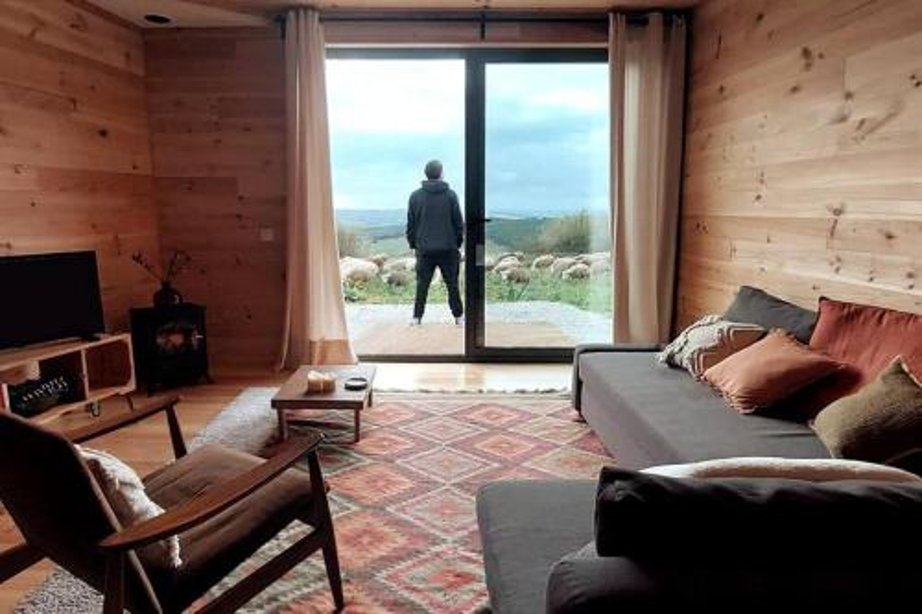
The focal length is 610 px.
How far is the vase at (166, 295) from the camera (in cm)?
420.7
